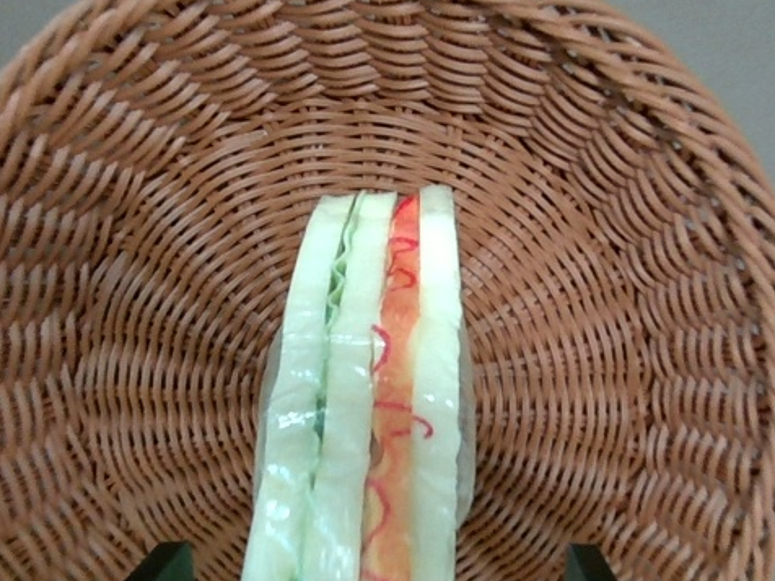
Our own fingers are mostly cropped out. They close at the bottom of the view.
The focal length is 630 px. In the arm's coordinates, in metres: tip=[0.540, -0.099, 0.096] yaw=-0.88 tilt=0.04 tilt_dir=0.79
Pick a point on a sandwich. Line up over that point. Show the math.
Sandwich: at (363, 458)
Going straight down, the gripper lands at: (384, 554)
Gap right in the image ≈ -0.003 m
Gap up in the image ≈ 0.029 m
Image right, in the arm's axes = (cos(yaw), sin(yaw)) = (cos(-0.88), sin(-0.88)) = (0.637, -0.771)
Image up, in the arm's axes = (-sin(yaw), cos(yaw)) = (0.771, 0.637)
Move = gap right × image right + gap up × image up = -0.003 × (0.637, -0.771) + 0.029 × (0.771, 0.637) = (0.020, 0.021) m
Target = tip + move = (0.540, -0.099) + (0.020, 0.021) = (0.560, -0.078) m
Length of the move = √(0.020² + 0.021²) = 0.029 m
Lined up already (within 0.02 m)? 0.029 ≥ 0.02, so no
